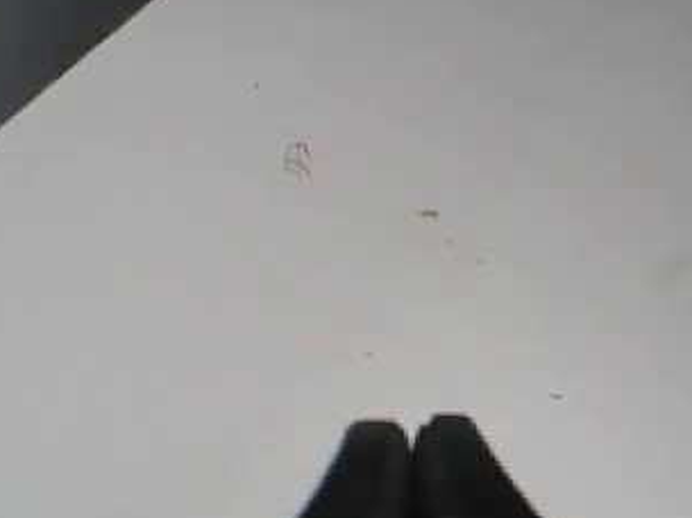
Roughly how far is point x=30, y=137 from point x=28, y=128 in the actual scene? Give it in centimetres. Tell me briefly. It's about 0.6 centimetres.
Can you tell how far point x=28, y=128 is from the camera? Give it in centimetres. Tell me briefly. Somewhere near 54.0 centimetres.
how far away is point x=218, y=453 from point x=615, y=201
Give it in centimetres. Tell me briefly. Estimated: 19.4 centimetres.
Point x=384, y=344 vs point x=30, y=137, which is nearer the lens? Tell me briefly. It's point x=384, y=344.
How far into the scene is point x=341, y=264, counting from the camera? Give it in centimetres. Tell me briefly. 47.3 centimetres, roughly.
What's the depth to point x=218, y=453? Give it in centimetres. Tell me briefly. I'd estimate 43.8 centimetres.
